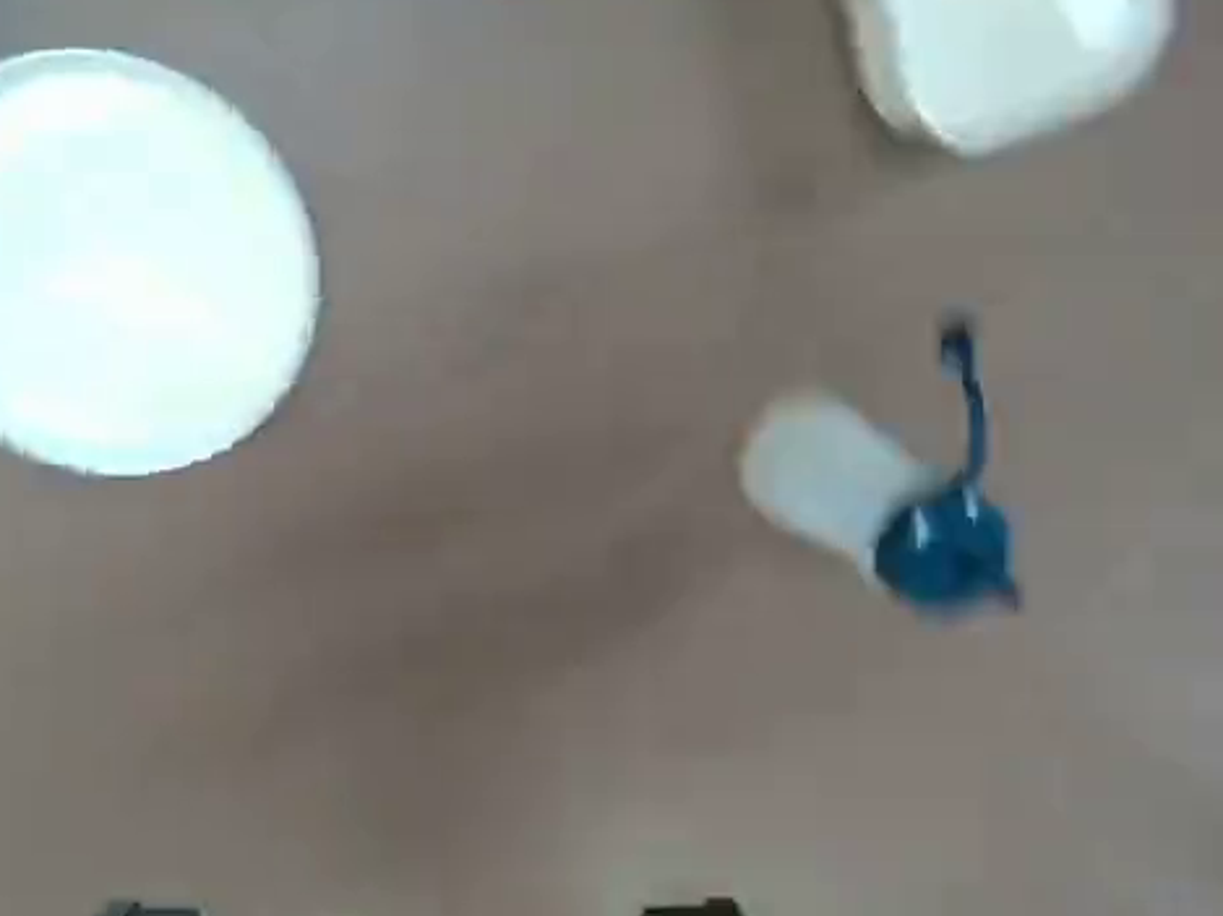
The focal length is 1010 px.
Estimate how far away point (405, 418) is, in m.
0.52
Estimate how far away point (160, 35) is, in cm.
43.6
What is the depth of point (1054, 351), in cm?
55.5
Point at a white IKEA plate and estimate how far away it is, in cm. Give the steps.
Location: (97, 257)
Endpoints: (99, 50), (99, 473)
Span in pixels = 473 - 50 = 423 px
Actual span ≈ 18.3 cm
Depth = focal length · actual span / span in pixels = 1010 · 18.3 / 423 = 43.7 cm
